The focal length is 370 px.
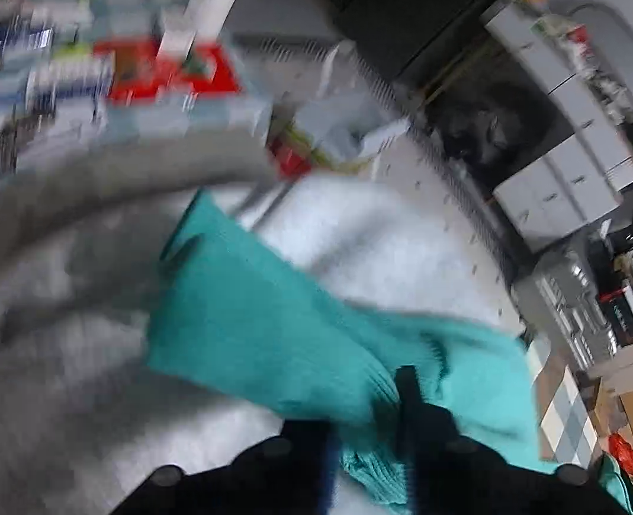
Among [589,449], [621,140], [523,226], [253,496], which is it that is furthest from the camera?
[523,226]

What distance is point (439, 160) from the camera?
5.043 feet

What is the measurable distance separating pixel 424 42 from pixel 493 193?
733mm

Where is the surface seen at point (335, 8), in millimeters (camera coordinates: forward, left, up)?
(1626, -50, 1337)

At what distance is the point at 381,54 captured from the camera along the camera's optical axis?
59.46 inches

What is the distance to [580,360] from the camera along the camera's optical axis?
1037 mm

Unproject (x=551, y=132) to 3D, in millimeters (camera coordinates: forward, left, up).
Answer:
(1194, -925, 535)

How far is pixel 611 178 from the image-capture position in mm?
1005

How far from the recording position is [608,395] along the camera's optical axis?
114.1 cm

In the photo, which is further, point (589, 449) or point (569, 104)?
point (569, 104)

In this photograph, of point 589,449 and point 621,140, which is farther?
point 621,140

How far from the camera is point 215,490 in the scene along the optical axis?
63 mm

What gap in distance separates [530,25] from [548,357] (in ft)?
4.13

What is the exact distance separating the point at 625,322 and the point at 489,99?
1160mm

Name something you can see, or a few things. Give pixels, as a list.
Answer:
- white cushion [71, 415]

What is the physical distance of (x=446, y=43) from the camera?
4.177 ft

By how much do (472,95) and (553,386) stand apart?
1504mm

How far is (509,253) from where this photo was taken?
1.43 m
